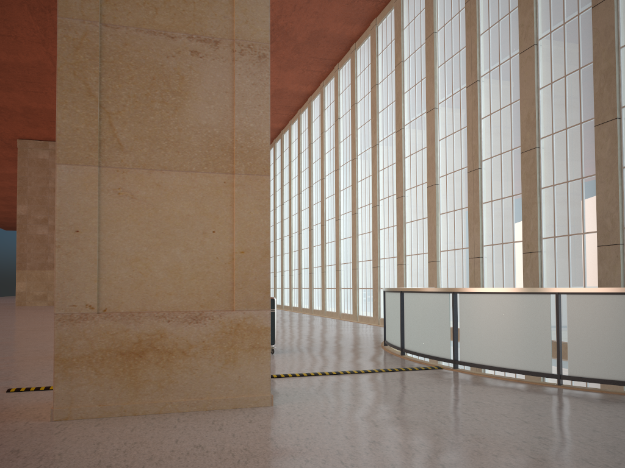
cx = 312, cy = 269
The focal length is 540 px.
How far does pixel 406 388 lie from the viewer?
9.55 meters

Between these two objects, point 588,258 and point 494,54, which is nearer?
point 588,258

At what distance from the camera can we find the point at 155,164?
25.8ft

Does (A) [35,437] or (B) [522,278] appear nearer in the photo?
(A) [35,437]

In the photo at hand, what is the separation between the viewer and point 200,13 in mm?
8121

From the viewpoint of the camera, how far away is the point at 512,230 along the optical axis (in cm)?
1949

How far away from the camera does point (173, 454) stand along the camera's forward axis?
581 cm

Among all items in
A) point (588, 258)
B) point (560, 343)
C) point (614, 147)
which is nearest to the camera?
point (560, 343)

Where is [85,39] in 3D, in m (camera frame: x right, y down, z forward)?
(-3.20, -3.24, 7.62)

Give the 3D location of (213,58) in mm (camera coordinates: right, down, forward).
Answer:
(-1498, -3185, 8156)

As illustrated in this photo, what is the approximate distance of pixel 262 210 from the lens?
827 centimetres

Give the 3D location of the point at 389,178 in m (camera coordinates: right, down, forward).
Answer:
(4.22, -4.99, 29.55)

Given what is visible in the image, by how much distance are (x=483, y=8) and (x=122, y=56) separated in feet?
58.9

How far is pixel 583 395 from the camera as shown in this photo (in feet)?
29.0

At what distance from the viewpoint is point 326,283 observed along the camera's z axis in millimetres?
40035

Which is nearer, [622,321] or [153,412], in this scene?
[153,412]

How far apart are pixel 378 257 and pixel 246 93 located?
906 inches

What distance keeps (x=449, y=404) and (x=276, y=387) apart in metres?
3.13

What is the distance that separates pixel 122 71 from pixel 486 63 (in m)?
17.1

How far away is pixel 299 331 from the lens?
2213cm

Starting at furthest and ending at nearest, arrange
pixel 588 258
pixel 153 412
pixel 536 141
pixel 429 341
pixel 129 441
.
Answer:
pixel 536 141
pixel 588 258
pixel 429 341
pixel 153 412
pixel 129 441

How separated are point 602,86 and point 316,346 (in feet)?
36.7

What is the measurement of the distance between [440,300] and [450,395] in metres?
3.52
